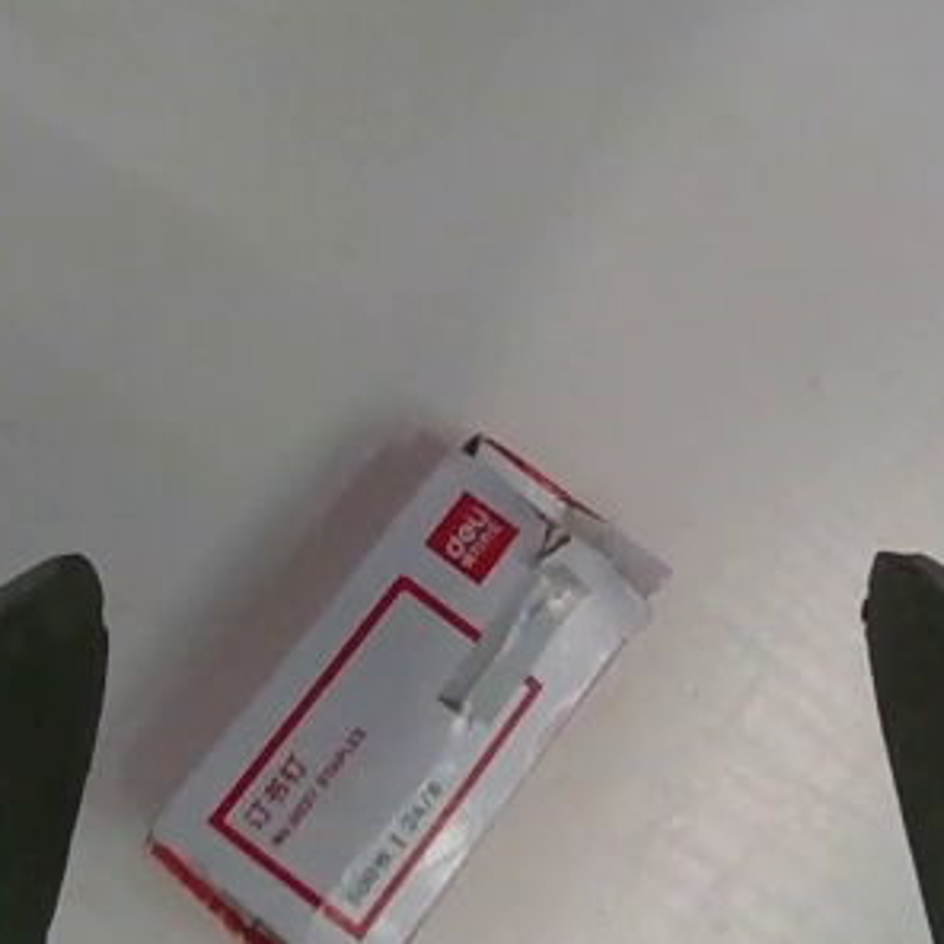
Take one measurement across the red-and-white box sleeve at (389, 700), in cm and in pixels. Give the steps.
Physical size ≈ 3.7 cm
Edges: (304, 638), (515, 792)
Size in the image = sqrt((515 - 304)^2 + (792 - 638)^2) = 261 px
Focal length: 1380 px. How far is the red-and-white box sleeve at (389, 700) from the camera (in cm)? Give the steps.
Depth = focal length * physical size / size in the image = 1380 * 3.7 / 261 = 19.6 cm
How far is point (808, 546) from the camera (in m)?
0.23
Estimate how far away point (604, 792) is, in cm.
21.3
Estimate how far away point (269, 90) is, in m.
0.21
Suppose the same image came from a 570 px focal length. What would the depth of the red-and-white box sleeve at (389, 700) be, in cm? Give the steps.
Depth = focal length * physical size / size in the image = 570 * 3.7 / 261 = 8.1 cm
